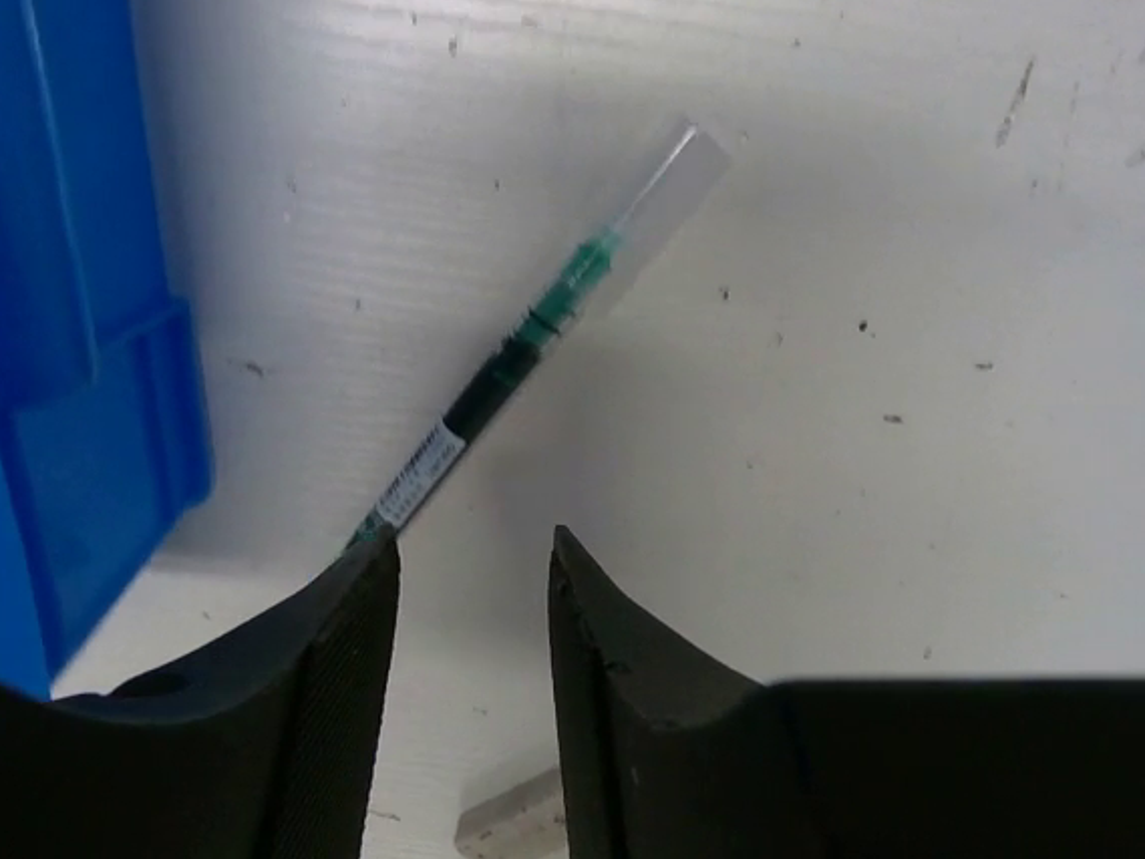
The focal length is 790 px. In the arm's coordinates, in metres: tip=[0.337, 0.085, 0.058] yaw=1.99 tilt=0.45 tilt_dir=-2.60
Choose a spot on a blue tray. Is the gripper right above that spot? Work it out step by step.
Blue tray: pixel (33, 413)
Going straight down, the gripper lands at: (492, 441)
Offset right in the picture ≈ -0.065 m
Offset up in the picture ≈ 0.033 m
Picture right, in the arm's axes = (cos(yaw), sin(yaw)) = (cos(1.99), sin(1.99)) = (-0.407, 0.913)
Picture up, in the arm's axes = (-sin(yaw), cos(yaw)) = (-0.913, -0.407)
Move = offset right · picture right + offset up · picture up = -0.065 · (-0.407, 0.913) + 0.033 · (-0.913, -0.407) = (-0.004, -0.073) m
Goal = tip + move = (0.337, 0.085) + (-0.004, -0.073) = (0.333, 0.012) m
Distance to move = √((-0.004)² + (-0.073)²) = 0.073 m
Lined up (within 0.02 m)? 0.073 ≥ 0.02, so no
